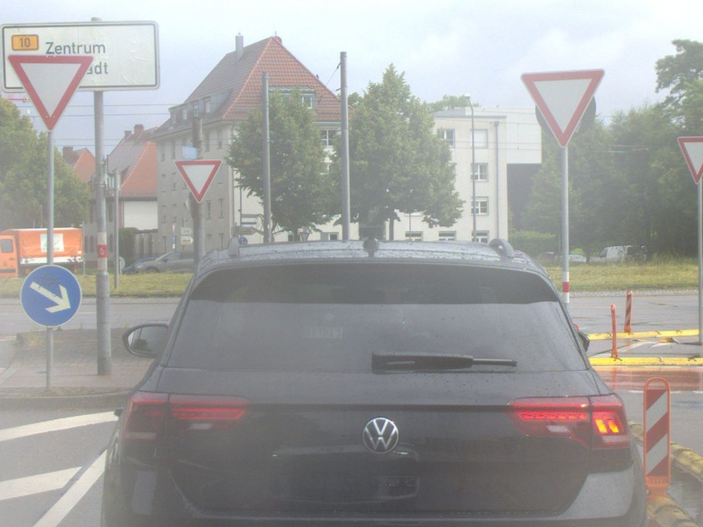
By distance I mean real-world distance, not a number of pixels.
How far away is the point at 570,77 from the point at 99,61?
645 cm

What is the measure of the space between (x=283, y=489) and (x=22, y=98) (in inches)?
503

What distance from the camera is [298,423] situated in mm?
5689

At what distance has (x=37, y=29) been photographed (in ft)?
72.7

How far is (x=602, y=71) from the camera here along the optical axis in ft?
59.6

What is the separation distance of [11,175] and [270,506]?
16.9m

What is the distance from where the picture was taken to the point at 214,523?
5657 mm

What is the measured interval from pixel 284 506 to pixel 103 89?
16.9 m

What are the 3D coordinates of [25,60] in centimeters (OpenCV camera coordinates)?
(-312, -193, 1813)

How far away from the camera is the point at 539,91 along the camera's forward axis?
59.8 feet

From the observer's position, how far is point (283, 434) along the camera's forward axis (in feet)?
18.5

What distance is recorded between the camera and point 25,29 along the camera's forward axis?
2214 centimetres

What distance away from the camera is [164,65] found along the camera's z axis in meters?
22.3

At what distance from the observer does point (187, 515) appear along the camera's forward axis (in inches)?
225

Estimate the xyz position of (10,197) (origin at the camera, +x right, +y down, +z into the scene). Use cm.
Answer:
(-325, -62, 1796)

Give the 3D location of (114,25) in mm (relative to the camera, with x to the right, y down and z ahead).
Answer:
(-2794, -2789, 22290)
